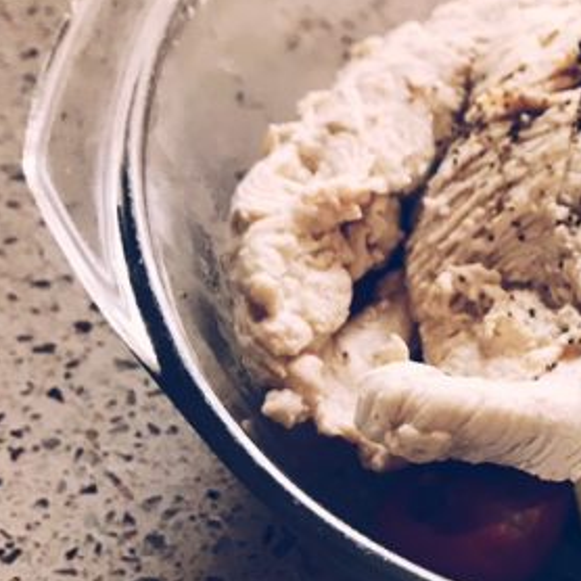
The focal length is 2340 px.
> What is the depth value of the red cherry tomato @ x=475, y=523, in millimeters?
388 mm.
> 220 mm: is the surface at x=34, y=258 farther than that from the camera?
Yep.
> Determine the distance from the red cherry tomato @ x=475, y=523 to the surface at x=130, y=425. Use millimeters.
84 mm.
